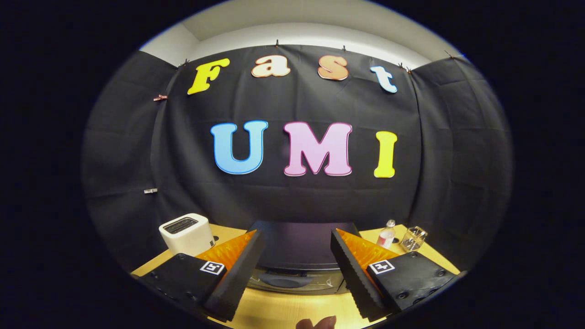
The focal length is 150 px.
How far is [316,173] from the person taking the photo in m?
0.771

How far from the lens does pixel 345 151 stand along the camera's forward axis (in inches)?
30.09

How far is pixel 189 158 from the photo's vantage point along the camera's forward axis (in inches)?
28.79

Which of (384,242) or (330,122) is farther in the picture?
(330,122)

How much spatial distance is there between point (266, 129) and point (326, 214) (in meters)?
0.616

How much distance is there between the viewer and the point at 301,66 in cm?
71.4

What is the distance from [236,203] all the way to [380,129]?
3.194 ft

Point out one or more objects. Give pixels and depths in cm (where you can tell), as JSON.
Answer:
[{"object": "white slot toaster", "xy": [186, 234], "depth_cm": 36.0}, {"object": "clear glass cup", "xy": [414, 238]}, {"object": "small clear bottle", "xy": [386, 235]}, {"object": "pale wooden counter", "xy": [283, 310]}, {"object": "dark toaster oven", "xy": [299, 249]}]

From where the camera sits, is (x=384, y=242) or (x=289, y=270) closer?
(x=289, y=270)

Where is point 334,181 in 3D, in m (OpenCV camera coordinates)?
(0.199, 0.067, 0.776)

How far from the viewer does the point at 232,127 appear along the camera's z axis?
73.9 cm

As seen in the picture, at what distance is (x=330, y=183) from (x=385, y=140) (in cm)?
45.8

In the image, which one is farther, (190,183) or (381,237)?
(190,183)

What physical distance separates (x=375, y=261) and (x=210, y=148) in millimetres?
895

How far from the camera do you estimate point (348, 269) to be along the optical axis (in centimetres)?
7.7

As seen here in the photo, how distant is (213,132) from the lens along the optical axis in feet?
2.419

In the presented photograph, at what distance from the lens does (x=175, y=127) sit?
2.353 ft

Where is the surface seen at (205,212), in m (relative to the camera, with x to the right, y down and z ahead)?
(-0.575, 0.300, 0.779)
